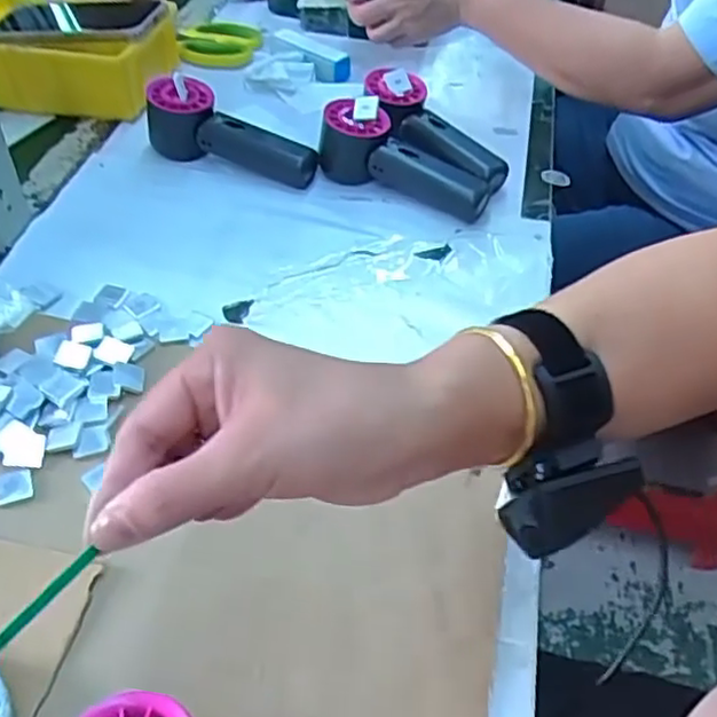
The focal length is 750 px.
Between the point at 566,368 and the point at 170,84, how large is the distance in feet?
1.57

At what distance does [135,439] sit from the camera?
0.953ft

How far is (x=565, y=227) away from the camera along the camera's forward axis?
912 mm

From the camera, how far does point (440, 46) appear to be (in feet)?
2.74

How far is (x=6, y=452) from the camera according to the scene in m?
0.44

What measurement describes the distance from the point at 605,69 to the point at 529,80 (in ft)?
0.48

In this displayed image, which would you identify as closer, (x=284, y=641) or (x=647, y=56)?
(x=284, y=641)

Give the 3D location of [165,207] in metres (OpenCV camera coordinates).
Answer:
(-0.162, -0.126, 0.627)

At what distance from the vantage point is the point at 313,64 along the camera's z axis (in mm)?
786

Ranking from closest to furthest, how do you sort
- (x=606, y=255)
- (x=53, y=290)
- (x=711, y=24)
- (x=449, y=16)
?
1. (x=53, y=290)
2. (x=711, y=24)
3. (x=449, y=16)
4. (x=606, y=255)

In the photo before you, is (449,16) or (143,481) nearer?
(143,481)

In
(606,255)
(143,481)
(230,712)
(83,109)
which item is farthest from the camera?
(606,255)

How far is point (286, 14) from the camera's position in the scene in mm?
896

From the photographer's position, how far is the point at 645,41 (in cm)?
67.7

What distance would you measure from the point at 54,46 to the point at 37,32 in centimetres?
2.0

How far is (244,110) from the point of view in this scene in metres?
0.73

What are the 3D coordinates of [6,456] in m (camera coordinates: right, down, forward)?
(-0.206, 0.057, 0.438)

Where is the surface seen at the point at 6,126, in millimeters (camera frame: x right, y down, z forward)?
(-345, -228, 734)

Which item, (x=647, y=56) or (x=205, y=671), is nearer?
(x=205, y=671)

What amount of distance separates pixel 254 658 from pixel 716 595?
1.07 metres

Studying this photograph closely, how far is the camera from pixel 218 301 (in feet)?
1.79

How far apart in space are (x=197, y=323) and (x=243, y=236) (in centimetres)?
10.3

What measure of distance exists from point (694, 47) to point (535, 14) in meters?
0.15
